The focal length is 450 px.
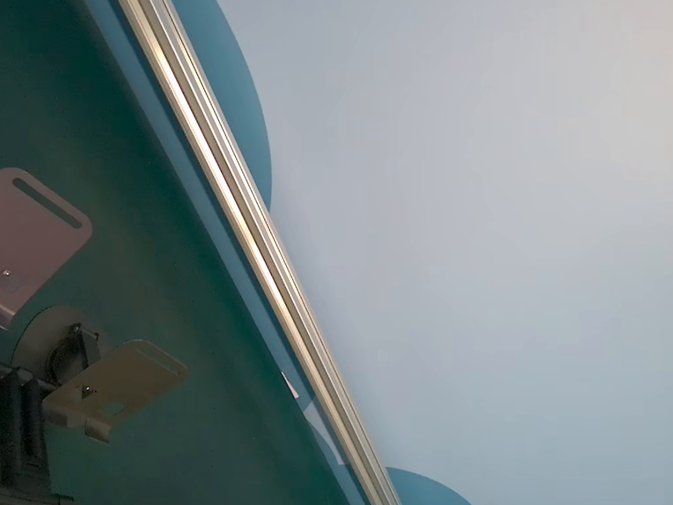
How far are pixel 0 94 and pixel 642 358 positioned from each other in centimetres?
59.4

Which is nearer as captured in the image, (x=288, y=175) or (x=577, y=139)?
(x=577, y=139)

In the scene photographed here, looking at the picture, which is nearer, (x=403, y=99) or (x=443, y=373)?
(x=403, y=99)

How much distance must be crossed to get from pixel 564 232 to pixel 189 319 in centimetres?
35.2

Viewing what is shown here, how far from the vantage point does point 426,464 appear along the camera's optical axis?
63.1cm

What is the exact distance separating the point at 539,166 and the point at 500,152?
0.103ft

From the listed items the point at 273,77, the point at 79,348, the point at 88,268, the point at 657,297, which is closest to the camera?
the point at 79,348

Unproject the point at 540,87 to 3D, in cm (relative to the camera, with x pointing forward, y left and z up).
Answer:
(37.8, -14.6, 11.4)

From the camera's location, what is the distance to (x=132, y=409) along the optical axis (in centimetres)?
28.4

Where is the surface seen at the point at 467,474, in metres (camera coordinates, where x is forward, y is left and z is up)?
(0.620, -0.167, -0.277)

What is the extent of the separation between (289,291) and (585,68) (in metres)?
0.295

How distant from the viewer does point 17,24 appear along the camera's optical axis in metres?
0.320

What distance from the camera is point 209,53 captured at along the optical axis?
0.408 meters

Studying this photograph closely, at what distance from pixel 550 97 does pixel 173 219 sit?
1.124 ft

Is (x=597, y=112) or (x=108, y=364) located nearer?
(x=108, y=364)

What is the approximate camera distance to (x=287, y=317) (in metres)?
0.481

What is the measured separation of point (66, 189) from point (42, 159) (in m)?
0.027

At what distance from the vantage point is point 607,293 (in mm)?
450

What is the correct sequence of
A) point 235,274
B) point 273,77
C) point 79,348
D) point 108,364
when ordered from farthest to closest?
1. point 235,274
2. point 273,77
3. point 79,348
4. point 108,364

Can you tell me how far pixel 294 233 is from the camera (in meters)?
0.488

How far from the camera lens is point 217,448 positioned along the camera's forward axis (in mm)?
440

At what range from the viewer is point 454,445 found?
23.47 inches

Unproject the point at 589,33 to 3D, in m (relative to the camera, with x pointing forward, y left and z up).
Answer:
(0.357, -0.168, 0.139)
